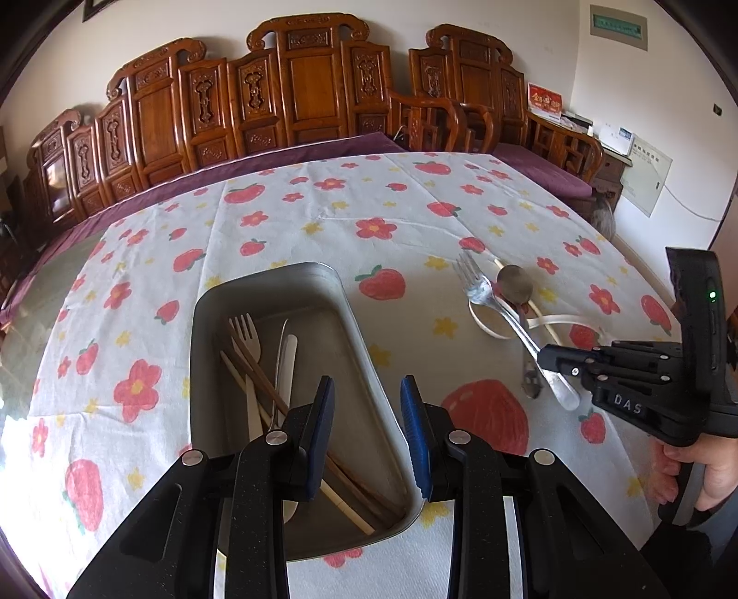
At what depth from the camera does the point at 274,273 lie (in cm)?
22.9

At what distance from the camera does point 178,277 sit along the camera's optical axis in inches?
12.08

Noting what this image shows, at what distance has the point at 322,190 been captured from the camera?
445 millimetres

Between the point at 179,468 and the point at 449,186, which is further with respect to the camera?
the point at 449,186

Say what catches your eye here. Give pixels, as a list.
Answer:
- tray [350, 318]

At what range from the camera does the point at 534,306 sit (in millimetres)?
273

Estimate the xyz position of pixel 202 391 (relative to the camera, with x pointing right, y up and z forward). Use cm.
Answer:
(-11.5, -5.4, 16.7)

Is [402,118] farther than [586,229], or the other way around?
[402,118]

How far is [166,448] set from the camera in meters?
0.17

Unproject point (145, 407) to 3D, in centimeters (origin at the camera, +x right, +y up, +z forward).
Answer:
(-20.7, -8.7, 19.2)

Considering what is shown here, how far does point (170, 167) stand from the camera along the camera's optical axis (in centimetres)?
88.9

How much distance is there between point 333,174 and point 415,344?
402 mm

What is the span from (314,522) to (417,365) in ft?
0.48

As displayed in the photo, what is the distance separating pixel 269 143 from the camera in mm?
990

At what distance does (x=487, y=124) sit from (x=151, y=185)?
1355 mm

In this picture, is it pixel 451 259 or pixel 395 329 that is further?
pixel 451 259

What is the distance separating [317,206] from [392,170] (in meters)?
0.20

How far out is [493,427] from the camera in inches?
7.59
